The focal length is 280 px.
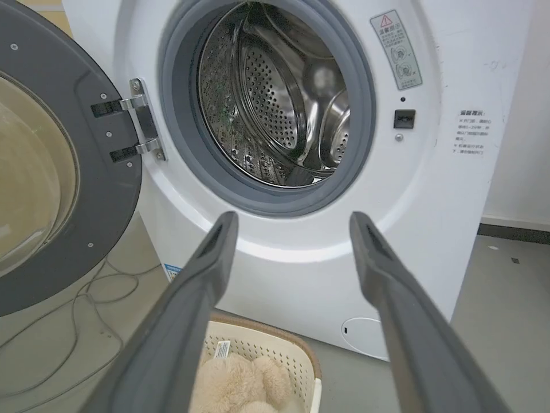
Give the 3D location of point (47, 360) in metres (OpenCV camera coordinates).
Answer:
(-0.529, 0.359, 0.661)

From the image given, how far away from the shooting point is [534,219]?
2.385ft

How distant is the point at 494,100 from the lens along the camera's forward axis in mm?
256

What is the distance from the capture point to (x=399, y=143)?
0.332m

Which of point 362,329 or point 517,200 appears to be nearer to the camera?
point 362,329

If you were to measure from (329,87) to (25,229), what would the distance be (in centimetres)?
65.2

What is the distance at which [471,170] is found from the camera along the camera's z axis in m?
0.296

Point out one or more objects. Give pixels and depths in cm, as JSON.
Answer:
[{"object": "machine", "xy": [439, 189], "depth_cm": 32.1}, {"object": "metal hinge", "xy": [144, 123], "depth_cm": 48.3}]

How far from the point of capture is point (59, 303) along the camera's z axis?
2.702 feet

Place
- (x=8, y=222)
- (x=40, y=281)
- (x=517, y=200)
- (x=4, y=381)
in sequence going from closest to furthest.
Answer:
1. (x=8, y=222)
2. (x=40, y=281)
3. (x=4, y=381)
4. (x=517, y=200)

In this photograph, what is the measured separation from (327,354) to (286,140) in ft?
1.797

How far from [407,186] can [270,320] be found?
0.415m

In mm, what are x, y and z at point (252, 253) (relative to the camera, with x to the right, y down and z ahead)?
(-40, 86, 524)

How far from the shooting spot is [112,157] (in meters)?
0.462

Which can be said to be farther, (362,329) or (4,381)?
(4,381)

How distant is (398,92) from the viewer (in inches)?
12.04

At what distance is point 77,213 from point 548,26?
984 millimetres

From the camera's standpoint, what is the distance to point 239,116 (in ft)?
2.469
